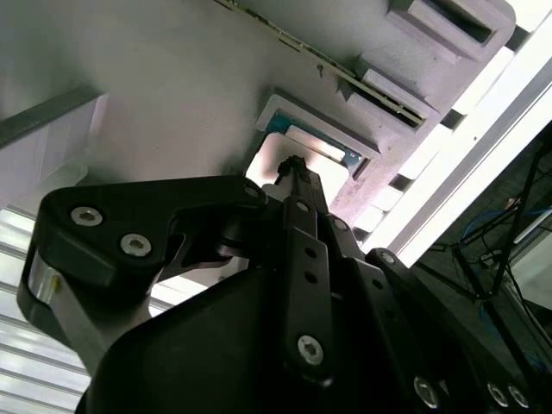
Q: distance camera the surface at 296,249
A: 0.093 m
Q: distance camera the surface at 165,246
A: 0.079 m
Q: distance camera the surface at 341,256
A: 0.109 m
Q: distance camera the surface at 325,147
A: 0.154 m
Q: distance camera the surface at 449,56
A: 0.142 m
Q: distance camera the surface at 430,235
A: 0.200 m
